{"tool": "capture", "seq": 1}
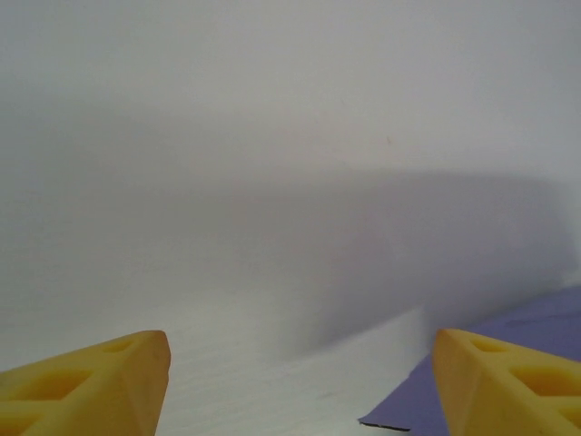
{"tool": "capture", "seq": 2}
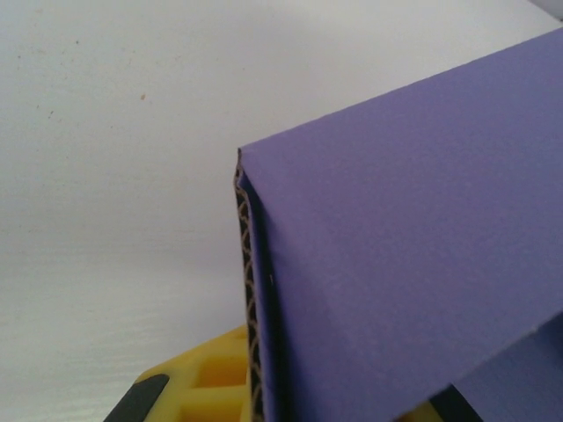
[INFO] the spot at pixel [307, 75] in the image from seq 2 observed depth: 269 mm
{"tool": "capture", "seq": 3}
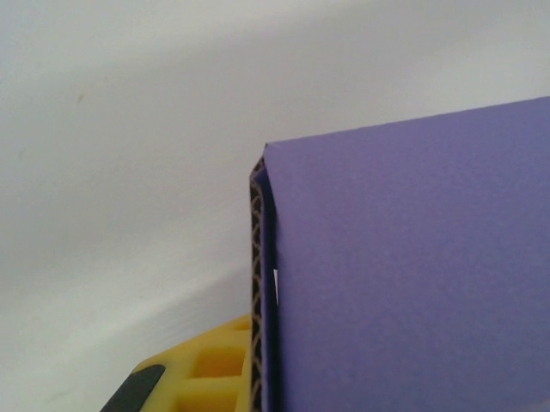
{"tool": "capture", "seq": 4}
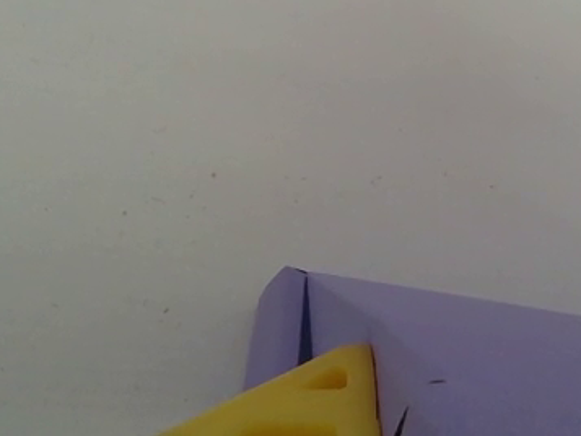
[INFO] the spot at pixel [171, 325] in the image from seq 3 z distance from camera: 199 mm
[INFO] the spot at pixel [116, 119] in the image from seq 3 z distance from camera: 210 mm
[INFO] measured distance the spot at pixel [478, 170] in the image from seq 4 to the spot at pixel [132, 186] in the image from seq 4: 123 mm
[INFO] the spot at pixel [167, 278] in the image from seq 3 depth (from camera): 202 mm
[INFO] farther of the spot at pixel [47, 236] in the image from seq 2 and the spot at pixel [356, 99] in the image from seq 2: The spot at pixel [356, 99] in the image from seq 2
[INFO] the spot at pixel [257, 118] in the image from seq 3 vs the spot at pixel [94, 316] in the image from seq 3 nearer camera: The spot at pixel [94, 316] in the image from seq 3
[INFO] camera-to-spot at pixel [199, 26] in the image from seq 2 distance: 233 mm
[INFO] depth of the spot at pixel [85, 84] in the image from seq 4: 213 mm
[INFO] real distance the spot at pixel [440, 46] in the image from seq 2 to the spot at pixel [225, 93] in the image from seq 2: 271 mm
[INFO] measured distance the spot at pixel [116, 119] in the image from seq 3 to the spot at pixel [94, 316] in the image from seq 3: 119 mm
